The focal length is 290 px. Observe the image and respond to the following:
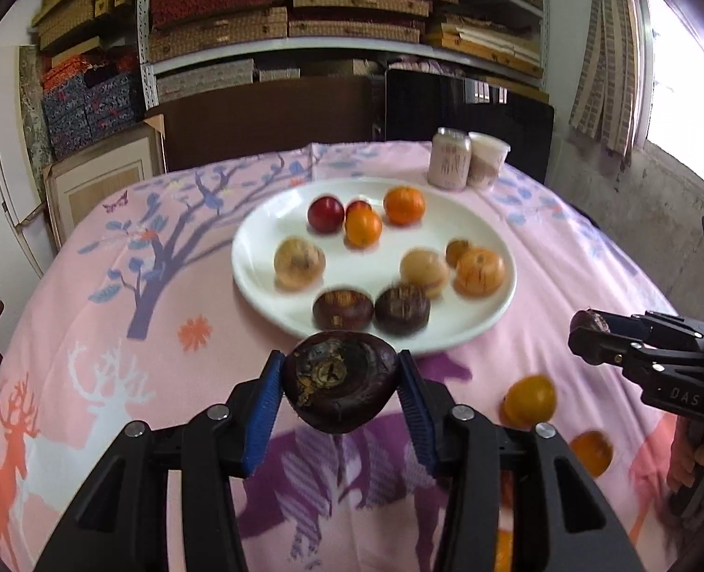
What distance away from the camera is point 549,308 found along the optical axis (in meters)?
0.237

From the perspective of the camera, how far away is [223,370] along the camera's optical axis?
182mm

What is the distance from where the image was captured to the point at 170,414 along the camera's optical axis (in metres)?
0.152

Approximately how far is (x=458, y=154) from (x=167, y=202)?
446mm

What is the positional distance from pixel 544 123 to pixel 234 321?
1.630m

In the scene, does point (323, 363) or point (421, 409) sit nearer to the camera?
point (421, 409)

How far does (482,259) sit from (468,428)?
0.603 feet

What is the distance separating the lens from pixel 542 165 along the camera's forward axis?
1.211 metres

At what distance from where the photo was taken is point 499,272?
0.218 metres

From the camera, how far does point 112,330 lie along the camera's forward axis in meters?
0.194

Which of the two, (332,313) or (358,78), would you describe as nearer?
(332,313)

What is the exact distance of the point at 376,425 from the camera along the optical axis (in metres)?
0.161

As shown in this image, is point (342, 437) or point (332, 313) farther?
point (332, 313)

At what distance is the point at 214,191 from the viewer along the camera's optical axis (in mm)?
390

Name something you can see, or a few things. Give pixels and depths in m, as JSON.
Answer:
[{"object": "white oval plate", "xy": [259, 241], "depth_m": 0.261}, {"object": "dark brown round fruit", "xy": [340, 386], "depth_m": 0.100}]

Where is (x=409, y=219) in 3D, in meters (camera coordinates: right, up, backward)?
(0.064, 0.072, -0.306)

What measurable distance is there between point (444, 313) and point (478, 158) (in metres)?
0.312

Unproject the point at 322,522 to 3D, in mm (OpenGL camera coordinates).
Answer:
(-14, -127, -116)
